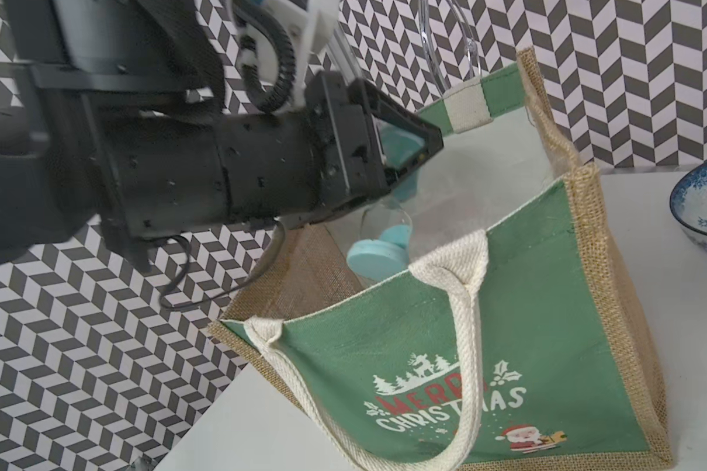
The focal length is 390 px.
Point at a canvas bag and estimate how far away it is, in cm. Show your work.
Pixel: (521, 324)
Endpoints: (308, 415), (616, 247)
Span in pixels = sqrt((616 - 308)**2 + (415 - 247)**2) = 351 px
True span ~ 19.1 cm
Depth = focal length * true span / span in pixels = 390 * 19.1 / 351 = 21.2 cm
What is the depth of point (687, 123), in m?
0.448
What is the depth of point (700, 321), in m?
0.343
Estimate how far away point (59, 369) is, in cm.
57.6
